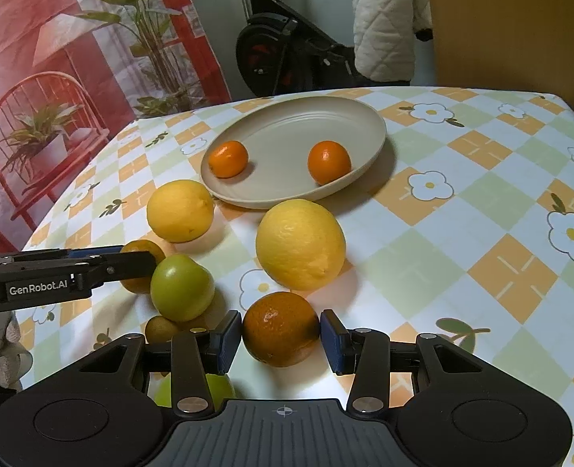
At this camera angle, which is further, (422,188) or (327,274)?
(422,188)

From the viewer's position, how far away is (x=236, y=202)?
9.82 inches

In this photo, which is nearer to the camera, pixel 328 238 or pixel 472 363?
pixel 472 363

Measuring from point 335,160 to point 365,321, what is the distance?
0.13 meters

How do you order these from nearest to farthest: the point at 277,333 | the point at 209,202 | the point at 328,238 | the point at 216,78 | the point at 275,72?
1. the point at 277,333
2. the point at 328,238
3. the point at 209,202
4. the point at 216,78
5. the point at 275,72

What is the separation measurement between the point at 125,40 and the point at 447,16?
95.5 cm

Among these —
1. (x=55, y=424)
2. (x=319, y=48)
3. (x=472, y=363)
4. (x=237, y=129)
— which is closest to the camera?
(x=55, y=424)

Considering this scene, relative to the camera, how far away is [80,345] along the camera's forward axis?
0.22 m

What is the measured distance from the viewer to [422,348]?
80 mm

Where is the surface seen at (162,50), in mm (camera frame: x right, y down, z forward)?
(-446, -668, 863)

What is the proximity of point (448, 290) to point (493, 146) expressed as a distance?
0.618ft

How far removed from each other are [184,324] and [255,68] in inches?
53.29

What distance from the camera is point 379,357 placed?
3.06 inches

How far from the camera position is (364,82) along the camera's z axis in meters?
0.93

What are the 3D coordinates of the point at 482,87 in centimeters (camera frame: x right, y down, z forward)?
(37.5, -28.5, 43.1)

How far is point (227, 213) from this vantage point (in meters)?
0.28

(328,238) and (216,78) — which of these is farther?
(216,78)

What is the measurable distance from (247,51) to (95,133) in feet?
2.58

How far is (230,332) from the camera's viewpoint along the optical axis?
112 mm

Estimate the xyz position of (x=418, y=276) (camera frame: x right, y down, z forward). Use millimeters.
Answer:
(89, 28, 186)

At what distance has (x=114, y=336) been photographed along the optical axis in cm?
21.8

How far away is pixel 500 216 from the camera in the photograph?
0.637ft

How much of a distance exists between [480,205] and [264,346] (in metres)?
0.20
